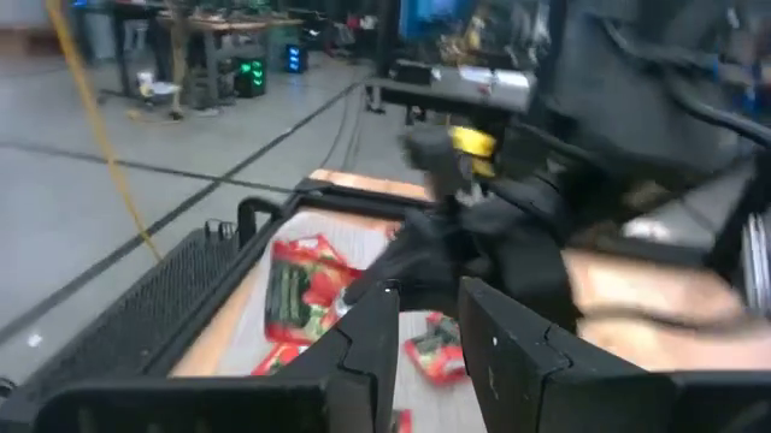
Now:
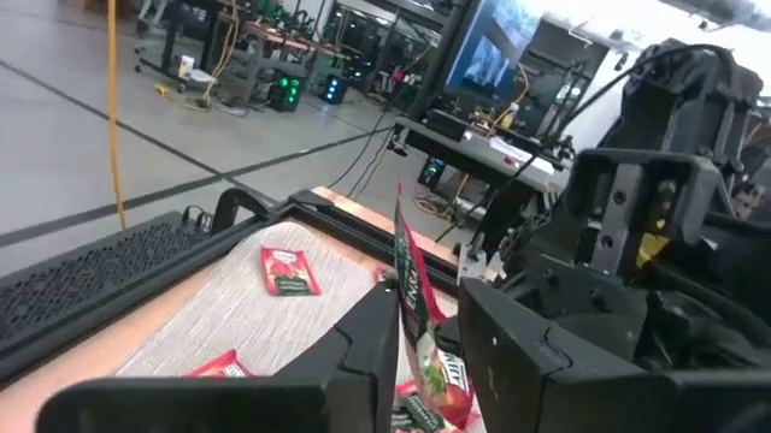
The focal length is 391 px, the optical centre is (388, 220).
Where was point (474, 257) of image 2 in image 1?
[470, 191]
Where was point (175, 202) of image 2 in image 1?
[189, 217]
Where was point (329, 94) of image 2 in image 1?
[292, 64]
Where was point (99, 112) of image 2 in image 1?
[85, 155]
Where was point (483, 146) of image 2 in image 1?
[455, 81]
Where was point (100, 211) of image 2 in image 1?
[128, 245]
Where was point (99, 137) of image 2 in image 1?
[95, 180]
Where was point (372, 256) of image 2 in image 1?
[381, 218]
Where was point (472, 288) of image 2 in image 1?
on the gripper
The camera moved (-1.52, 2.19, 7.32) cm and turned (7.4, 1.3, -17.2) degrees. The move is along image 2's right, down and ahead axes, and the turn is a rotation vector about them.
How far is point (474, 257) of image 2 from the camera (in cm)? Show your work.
Match in image 1: (470, 191)
Lens distortion: small
Corrected for the turn = (470, 191) rotated by (-7.4, -1.3, 17.2) degrees = (458, 265)
Shift in x = 458 - 474 = -16 px
Pixels from centre = 458 - 388 = 70 px
Depth = (focal length * move right - pixels from centre * move ahead) / shift = (391 * (-1.52) - 70 * 7.32) / (-16) = (-594.32 - 512.4) / (-16) = -1106.72 / (-16) = 69.2 cm
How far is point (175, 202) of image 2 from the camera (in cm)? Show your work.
Match in image 1: (189, 217)
Lens distortion: small
Corrected for the turn = (189, 217) rotated by (-7.4, -1.3, 17.2) degrees = (181, 206)
Shift in x = 181 - 175 = 6 px, too small to triangulate
Estimated depth: about 209.7 cm
